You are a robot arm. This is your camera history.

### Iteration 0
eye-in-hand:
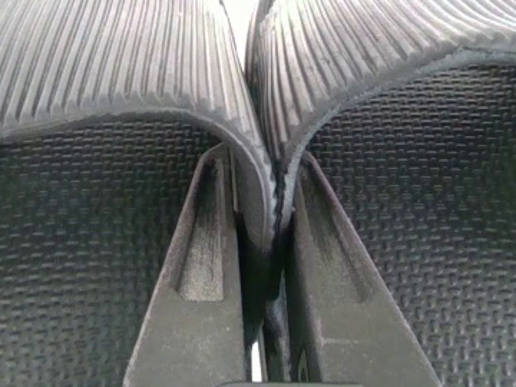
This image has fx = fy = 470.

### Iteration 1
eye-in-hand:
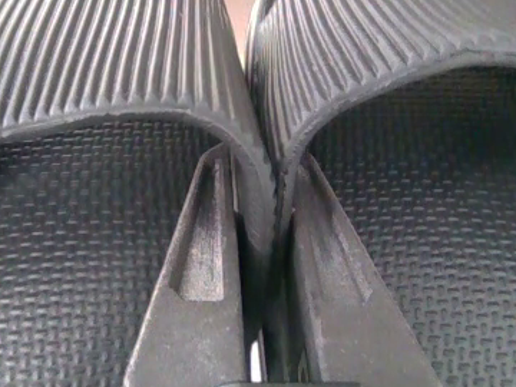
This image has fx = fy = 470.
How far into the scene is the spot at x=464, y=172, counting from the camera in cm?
14.5 cm

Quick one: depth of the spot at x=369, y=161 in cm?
13.8 cm


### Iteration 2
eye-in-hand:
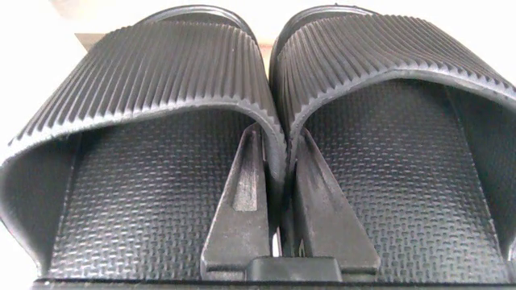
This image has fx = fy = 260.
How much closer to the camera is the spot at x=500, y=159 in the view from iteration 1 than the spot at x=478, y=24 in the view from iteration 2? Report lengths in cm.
27.2 cm


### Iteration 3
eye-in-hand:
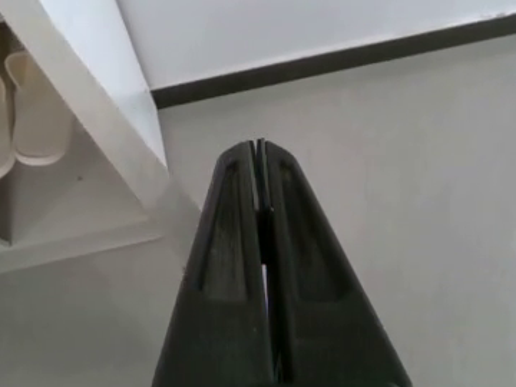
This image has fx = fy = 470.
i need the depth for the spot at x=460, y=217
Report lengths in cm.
95.7 cm

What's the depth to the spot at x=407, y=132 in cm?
99.1 cm

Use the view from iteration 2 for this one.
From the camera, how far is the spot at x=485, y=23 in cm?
41.5 cm

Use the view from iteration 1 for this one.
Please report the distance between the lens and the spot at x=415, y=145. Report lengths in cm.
14.3 cm

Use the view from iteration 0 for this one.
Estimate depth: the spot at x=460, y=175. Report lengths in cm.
13.3 cm

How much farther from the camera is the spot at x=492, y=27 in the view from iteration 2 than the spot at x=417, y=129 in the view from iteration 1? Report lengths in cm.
27.6 cm

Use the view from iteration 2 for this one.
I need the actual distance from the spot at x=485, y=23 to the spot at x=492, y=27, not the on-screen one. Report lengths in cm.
1.5 cm

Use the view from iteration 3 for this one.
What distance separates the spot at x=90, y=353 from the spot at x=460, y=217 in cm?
76.4 cm

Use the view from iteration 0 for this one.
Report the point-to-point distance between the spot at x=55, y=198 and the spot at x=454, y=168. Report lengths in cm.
10.9 cm

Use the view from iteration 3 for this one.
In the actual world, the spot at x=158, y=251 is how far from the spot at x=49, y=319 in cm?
24.7 cm

